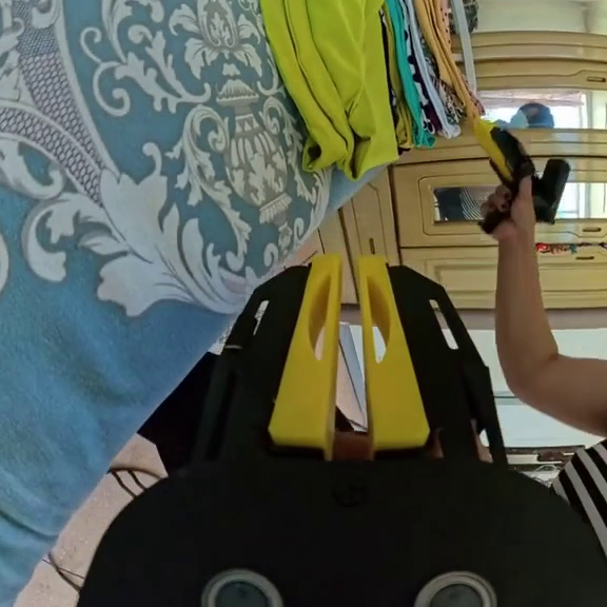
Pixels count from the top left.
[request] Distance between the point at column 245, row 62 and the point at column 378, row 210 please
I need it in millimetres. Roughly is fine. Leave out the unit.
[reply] 1189
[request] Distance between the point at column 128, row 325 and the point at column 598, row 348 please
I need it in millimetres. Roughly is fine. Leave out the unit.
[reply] 1821
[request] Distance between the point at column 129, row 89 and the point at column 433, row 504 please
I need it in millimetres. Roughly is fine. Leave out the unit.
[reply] 197
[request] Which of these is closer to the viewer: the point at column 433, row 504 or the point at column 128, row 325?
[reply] point at column 433, row 504
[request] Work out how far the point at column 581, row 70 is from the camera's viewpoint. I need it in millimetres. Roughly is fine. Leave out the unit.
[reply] 507
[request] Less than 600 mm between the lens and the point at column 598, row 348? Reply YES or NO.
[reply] NO
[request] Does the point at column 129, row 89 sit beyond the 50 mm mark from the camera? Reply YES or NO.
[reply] YES
